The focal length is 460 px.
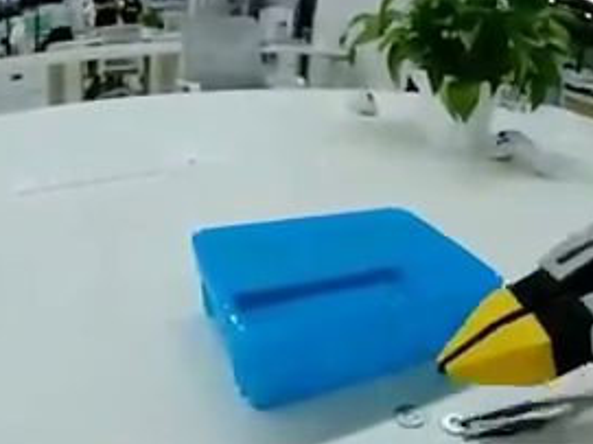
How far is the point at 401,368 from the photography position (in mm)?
263

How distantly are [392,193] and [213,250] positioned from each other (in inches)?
11.70

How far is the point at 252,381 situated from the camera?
0.221 metres

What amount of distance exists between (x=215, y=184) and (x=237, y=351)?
1.111 ft

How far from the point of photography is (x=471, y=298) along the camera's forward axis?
0.257 m

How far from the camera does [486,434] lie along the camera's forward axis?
0.215 metres

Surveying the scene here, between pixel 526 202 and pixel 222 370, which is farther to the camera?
pixel 526 202

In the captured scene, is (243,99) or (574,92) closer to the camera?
(243,99)

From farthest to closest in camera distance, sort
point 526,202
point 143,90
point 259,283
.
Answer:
point 143,90 > point 526,202 > point 259,283

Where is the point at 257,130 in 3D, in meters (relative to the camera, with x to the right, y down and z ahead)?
(-0.070, -0.157, 0.783)

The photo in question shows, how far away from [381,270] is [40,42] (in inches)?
199.18

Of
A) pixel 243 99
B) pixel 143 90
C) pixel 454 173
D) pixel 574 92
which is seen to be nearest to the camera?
pixel 454 173

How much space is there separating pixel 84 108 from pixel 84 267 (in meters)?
0.729

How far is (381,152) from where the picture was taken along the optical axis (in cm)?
70.8

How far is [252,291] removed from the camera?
322 mm

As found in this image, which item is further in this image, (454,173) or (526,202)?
(454,173)

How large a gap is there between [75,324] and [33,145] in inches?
20.51

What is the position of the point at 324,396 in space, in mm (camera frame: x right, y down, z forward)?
(14, 97, 243)

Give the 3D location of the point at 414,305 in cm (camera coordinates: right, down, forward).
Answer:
(6.3, 4.5, 23.9)

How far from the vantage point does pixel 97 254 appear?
1.219ft

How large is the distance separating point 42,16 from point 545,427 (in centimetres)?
534.7

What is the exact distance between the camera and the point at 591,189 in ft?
2.106

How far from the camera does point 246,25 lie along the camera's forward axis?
2.253 m
